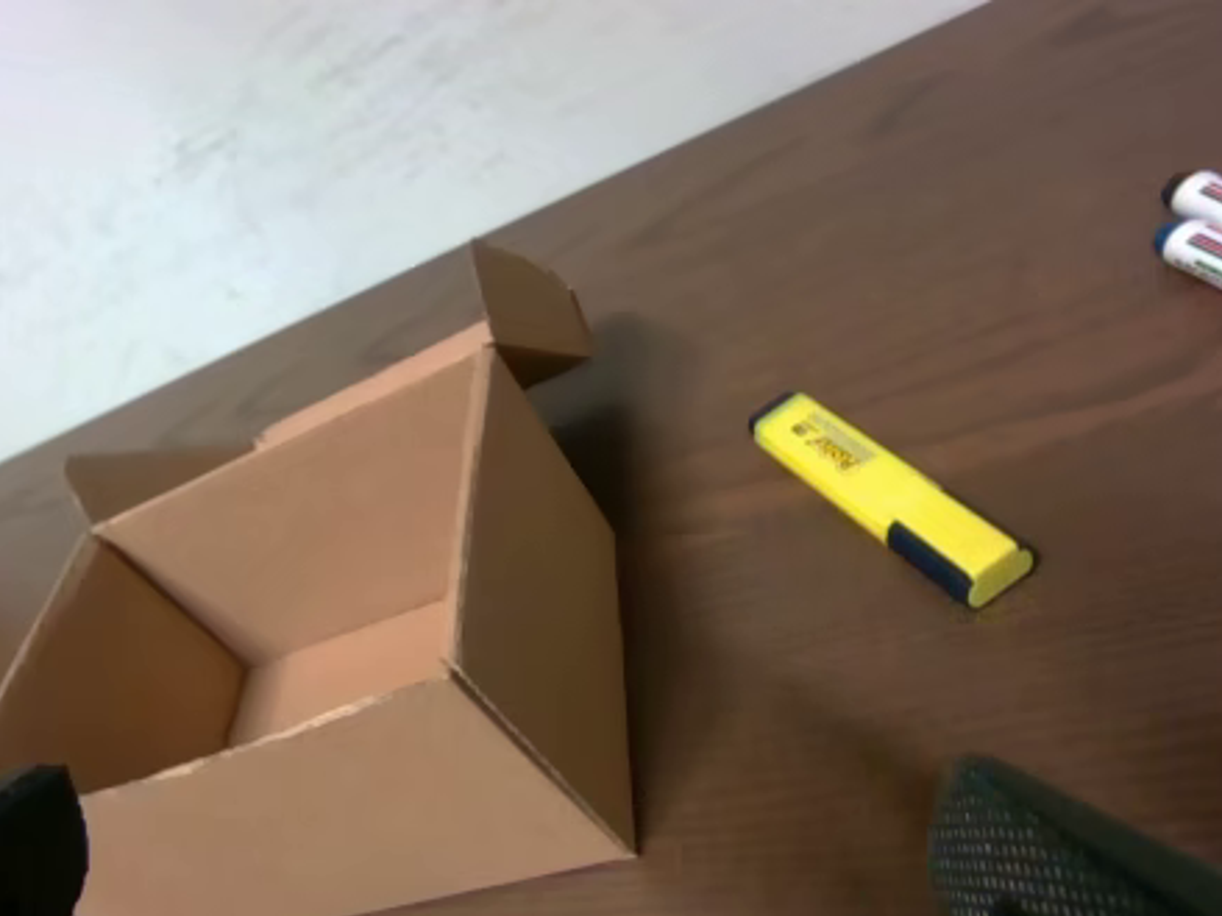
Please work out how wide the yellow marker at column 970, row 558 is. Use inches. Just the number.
0.9
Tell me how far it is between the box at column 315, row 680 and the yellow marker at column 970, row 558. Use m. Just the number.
0.260
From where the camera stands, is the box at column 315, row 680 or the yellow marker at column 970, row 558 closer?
yellow marker
